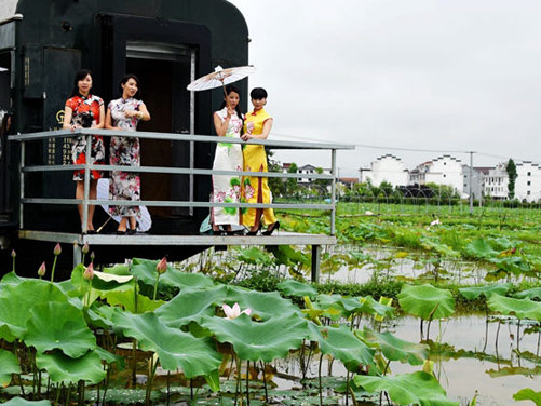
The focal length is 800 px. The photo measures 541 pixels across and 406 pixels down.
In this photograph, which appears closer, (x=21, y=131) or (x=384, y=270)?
(x=21, y=131)

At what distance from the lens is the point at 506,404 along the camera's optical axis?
4193 mm

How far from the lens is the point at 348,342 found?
3.90 m

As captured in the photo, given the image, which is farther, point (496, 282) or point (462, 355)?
point (496, 282)

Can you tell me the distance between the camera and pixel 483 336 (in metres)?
6.08

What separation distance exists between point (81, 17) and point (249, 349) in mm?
5072

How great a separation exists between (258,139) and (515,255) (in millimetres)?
4385

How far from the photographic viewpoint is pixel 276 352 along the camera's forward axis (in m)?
3.38

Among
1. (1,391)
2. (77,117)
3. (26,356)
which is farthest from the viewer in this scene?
(77,117)

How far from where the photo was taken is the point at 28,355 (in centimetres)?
486

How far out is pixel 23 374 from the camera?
4377mm

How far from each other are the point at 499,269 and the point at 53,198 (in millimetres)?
4841

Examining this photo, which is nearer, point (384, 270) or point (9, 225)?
point (9, 225)

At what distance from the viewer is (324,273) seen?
33.6 ft

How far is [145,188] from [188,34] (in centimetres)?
190

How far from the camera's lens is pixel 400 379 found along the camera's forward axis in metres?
3.43

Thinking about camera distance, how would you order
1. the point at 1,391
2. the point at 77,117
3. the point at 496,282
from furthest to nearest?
the point at 496,282
the point at 77,117
the point at 1,391

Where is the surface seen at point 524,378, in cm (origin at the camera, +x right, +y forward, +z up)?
(148, 473, -102)

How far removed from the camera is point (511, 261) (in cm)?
873

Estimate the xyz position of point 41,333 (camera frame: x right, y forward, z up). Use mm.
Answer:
(-992, 3485, -564)

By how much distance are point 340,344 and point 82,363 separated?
4.03 ft

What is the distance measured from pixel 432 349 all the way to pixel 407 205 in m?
34.1

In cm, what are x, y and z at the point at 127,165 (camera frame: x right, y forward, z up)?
(-128, 723, 34)
